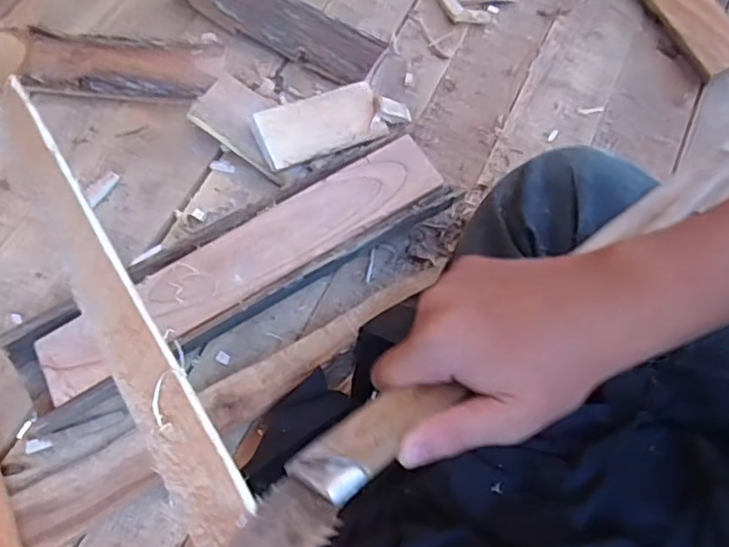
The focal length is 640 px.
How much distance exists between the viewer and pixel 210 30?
2.414ft

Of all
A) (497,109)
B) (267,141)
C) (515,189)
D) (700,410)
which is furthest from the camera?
(497,109)

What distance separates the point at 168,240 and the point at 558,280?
1.367ft

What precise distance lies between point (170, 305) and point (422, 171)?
0.853ft

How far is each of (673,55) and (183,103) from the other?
0.57 meters

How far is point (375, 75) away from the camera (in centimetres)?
73.2

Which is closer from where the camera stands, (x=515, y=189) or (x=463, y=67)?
(x=515, y=189)

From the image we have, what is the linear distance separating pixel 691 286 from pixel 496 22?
1.949 ft

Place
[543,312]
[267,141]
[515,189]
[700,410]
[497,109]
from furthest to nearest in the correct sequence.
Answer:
1. [497,109]
2. [267,141]
3. [515,189]
4. [700,410]
5. [543,312]

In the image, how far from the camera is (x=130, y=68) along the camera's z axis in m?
0.68

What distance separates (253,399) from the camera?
0.52m

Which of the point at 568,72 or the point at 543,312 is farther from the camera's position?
the point at 568,72

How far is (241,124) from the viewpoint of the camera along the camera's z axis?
2.155 feet

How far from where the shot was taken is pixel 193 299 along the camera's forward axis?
51.7 centimetres

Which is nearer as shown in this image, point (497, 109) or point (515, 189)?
point (515, 189)

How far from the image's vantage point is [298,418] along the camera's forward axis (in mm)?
490

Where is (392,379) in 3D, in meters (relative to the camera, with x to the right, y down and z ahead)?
(0.012, 0.051, 0.300)

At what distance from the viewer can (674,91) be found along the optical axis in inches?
30.94

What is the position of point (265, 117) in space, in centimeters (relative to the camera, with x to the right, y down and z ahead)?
(-10.0, -15.1, 63.0)

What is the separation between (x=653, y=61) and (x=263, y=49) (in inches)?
17.69

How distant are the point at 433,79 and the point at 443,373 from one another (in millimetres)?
532

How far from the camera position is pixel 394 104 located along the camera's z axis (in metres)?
0.70

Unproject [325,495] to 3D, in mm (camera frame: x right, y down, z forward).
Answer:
(-16, 89, 249)
